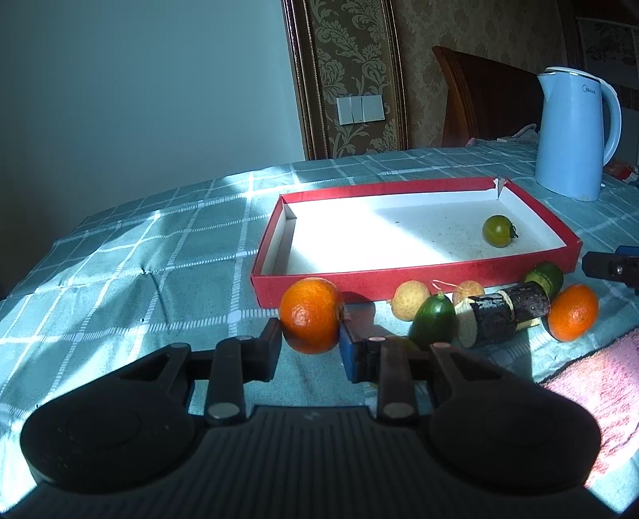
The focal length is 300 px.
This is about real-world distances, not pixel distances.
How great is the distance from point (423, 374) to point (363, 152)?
3.105ft

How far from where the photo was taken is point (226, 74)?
0.72 metres

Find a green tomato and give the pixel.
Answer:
(499, 231)

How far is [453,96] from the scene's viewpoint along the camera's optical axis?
95.9cm

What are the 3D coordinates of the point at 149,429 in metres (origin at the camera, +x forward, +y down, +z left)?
(0.048, 0.037, 0.034)

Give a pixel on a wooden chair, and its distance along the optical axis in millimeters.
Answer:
(478,99), 982 millimeters

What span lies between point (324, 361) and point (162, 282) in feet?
0.69

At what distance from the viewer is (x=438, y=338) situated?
17.4 centimetres

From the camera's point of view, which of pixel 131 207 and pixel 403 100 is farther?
pixel 403 100

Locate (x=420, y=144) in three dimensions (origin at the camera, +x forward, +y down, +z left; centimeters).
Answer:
(109.1, -43.6, -44.3)

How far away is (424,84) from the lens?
3.245ft

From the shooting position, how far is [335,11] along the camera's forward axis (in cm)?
70.2

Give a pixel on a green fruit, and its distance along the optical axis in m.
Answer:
(433, 318), 0.174 m

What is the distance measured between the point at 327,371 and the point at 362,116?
34.83 inches

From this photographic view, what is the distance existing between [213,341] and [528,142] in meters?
1.53

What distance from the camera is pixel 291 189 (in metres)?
0.51

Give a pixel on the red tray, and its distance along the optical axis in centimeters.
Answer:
(415, 276), 21.4 centimeters

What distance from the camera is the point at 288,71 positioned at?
760mm

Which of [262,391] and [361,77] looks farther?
[361,77]

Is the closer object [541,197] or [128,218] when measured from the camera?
[541,197]

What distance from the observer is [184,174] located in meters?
0.82

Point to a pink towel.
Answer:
[598,384]
